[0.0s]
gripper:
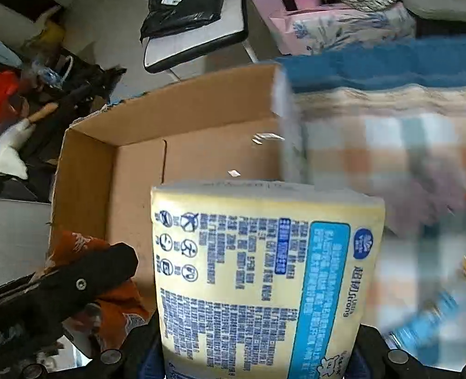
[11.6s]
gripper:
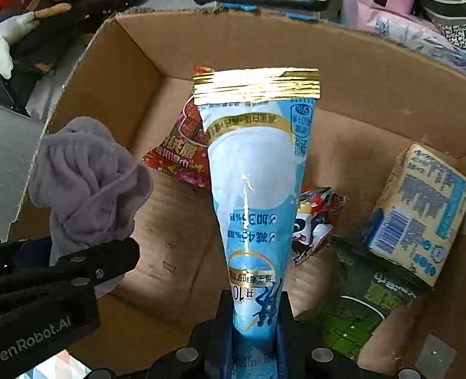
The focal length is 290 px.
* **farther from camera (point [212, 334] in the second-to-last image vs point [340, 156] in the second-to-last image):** Point [340, 156] in the second-to-last image.
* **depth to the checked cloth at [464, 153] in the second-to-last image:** 181 millimetres.
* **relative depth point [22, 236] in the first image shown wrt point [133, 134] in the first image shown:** 1195 millimetres.
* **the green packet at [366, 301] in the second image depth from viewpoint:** 154 millimetres.
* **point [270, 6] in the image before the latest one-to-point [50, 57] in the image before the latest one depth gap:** 875 millimetres.
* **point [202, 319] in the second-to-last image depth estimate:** 75 millimetres.
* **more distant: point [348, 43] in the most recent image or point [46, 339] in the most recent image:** Point [348, 43] in the most recent image.
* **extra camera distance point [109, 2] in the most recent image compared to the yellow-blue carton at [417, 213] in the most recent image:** 1066 millimetres.
